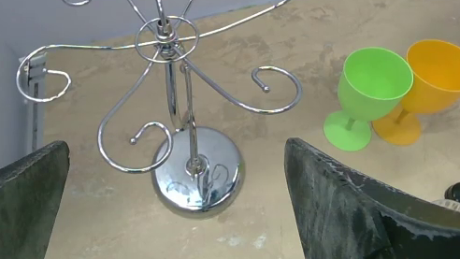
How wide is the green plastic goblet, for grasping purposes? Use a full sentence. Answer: The real-world width of the green plastic goblet is close to 7.4 centimeters.
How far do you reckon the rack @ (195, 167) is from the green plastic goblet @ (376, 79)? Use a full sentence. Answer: The green plastic goblet @ (376, 79) lies at a distance from the rack @ (195, 167) of about 29.6 centimeters.
